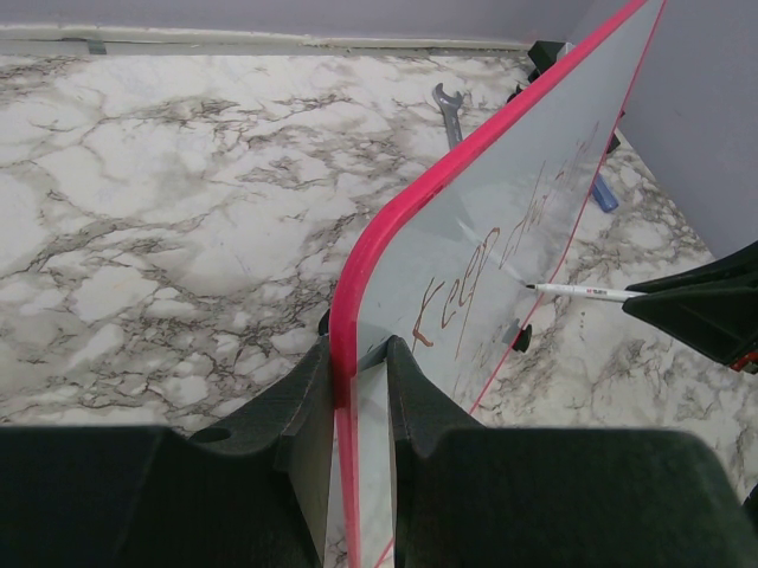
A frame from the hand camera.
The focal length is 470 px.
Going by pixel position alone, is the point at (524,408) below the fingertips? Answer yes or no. Yes.
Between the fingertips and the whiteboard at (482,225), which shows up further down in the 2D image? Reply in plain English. In the 2D image, the fingertips appear further down.
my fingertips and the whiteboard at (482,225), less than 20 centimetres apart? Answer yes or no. yes
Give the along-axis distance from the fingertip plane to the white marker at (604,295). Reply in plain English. Ignoring sideways offset, the white marker at (604,295) is ahead of the fingertips along the tool axis by 14.6 centimetres.
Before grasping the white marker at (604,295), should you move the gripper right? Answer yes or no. yes
